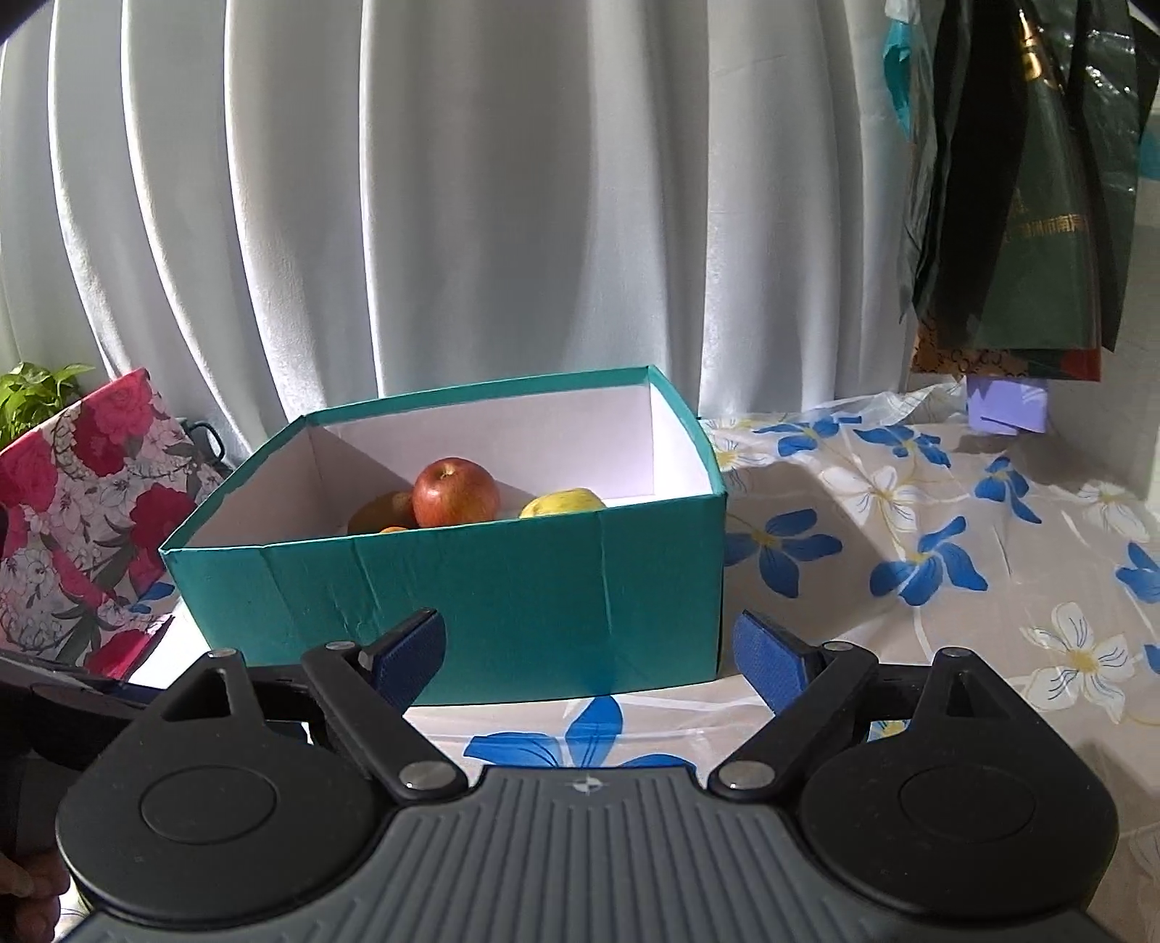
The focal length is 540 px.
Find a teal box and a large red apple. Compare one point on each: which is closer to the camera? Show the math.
Teal box: at (586, 603), depth ~ 23.2 cm
Large red apple: at (453, 489), depth ~ 36.8 cm
Compare the depths: 23.2 < 36.8
Closer to the camera: teal box
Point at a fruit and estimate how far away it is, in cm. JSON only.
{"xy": [388, 508], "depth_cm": 39.2}
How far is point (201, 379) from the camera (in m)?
0.554
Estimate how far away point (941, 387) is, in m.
0.499
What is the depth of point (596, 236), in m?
0.491
